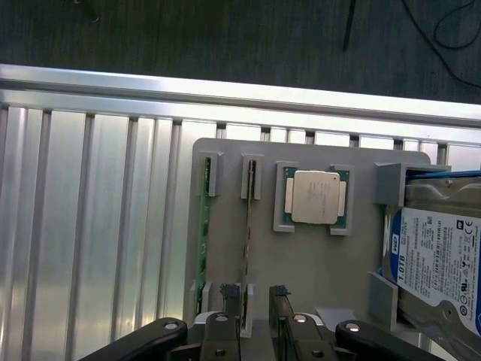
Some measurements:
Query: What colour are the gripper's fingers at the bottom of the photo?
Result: Mostly black
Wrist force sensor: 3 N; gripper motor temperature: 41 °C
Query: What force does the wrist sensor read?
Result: The wrist force sensor reads 3 N.
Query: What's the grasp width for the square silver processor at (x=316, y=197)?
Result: 3.8 centimetres
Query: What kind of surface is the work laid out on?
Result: It is laid out on a shiny, ribbed metal surface.
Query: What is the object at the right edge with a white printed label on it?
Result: It is a hard drive.
